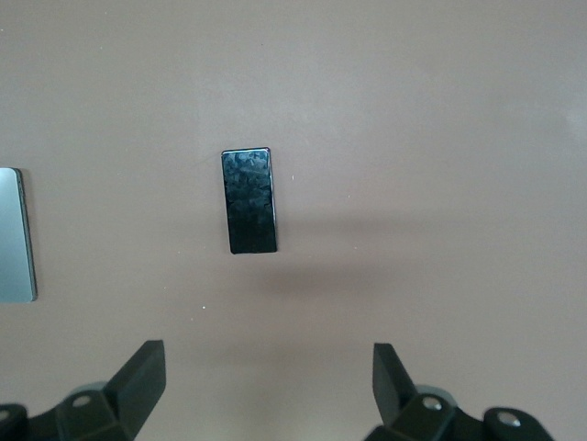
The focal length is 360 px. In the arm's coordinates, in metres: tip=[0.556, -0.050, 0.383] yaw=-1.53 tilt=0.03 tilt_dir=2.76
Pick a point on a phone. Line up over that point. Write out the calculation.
Phone: pixel (245, 167)
Where the gripper would land: (289, 225)
Gap right in the picture ≈ -0.062 m
Gap up in the picture ≈ 0.088 m
Picture right, in the arm's axes = (cos(yaw), sin(yaw)) = (cos(-1.53), sin(-1.53)) = (0.041, -0.999)
Picture up, in the arm's axes = (-sin(yaw), cos(yaw)) = (0.999, 0.041)
Move = gap right × picture right + gap up × picture up = -0.062 × (0.041, -0.999) + 0.088 × (0.999, 0.041) = (0.085, 0.066) m
Goal = tip + move = (0.556, -0.050) + (0.085, 0.066) = (0.641, 0.016) m
Distance to move = √(0.085² + 0.066²) = 0.108 m
Lined up already (within 0.02 m)? 0.108 ≥ 0.02, so no
